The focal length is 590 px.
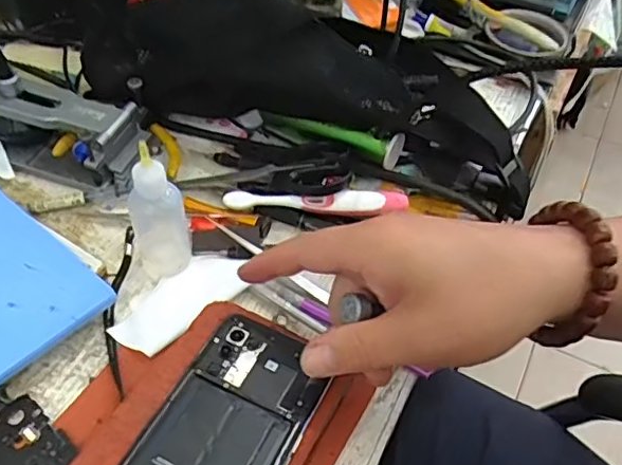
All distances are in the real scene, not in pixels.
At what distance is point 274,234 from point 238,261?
42 millimetres

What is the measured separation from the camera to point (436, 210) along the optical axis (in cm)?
48.1

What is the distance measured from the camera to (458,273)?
0.889 feet

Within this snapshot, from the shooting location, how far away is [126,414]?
12.21 inches

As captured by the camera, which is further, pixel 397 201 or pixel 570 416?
pixel 570 416

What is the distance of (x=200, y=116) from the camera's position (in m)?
0.518

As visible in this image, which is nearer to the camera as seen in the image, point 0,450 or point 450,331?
point 450,331

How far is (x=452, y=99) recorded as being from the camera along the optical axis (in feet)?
1.531

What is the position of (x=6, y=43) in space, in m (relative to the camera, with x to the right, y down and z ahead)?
(-0.292, -0.181, 0.569)

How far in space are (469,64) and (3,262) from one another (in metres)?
0.482

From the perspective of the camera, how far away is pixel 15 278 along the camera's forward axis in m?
0.377

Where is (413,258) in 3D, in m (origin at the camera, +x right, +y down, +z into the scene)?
(0.047, 0.012, 0.276)

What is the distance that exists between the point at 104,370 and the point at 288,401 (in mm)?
125

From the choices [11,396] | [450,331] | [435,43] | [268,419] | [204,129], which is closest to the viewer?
[450,331]

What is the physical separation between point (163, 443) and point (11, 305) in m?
0.147

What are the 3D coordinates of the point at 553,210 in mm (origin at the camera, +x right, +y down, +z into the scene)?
(129, -11, 321)

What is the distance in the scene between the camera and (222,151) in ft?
1.671

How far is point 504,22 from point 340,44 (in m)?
0.274

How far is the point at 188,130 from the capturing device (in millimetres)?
527

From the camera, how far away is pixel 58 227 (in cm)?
44.3

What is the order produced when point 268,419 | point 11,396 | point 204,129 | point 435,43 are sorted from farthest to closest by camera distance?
point 435,43
point 204,129
point 11,396
point 268,419

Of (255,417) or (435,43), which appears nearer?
(255,417)

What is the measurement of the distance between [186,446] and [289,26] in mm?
315
